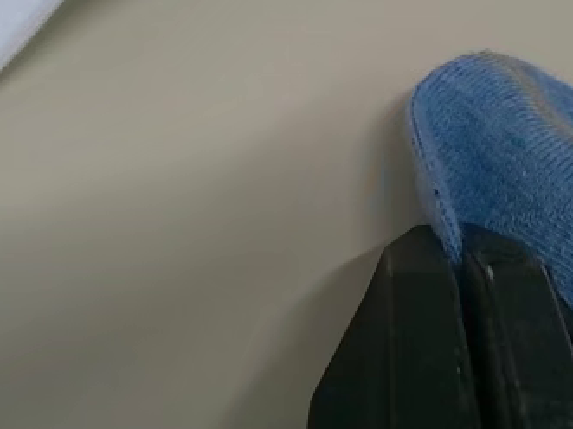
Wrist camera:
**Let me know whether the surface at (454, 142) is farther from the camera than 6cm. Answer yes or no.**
yes

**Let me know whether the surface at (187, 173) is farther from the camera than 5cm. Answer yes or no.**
yes

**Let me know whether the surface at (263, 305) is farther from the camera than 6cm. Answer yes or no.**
yes

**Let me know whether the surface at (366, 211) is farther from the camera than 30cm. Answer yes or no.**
no

